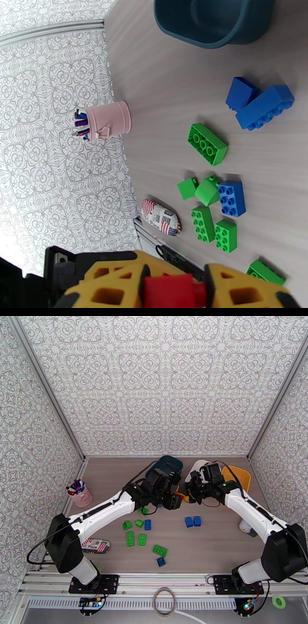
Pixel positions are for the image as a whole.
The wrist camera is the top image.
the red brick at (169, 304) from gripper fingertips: 1 inch
